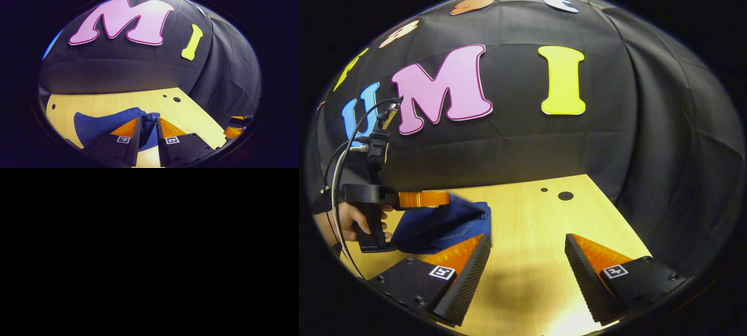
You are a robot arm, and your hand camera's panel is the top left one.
i need the depth for the surface at column 117, row 65
In millimetres, please.
About 264 mm
Let me know how far beyond the surface at column 121, row 58 the surface at column 145, row 71 sits along the viewing direction. In millimetres, please.
About 97 mm
Tell me the distance from the camera to the surface at column 109, row 75. In millimetres, please.
About 285 mm
